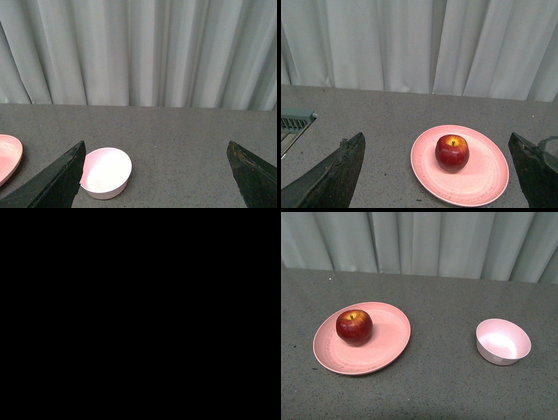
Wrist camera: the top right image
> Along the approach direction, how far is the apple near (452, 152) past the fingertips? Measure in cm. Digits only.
18.4
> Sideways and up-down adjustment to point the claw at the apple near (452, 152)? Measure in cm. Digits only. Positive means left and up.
(-5.9, -19.6)
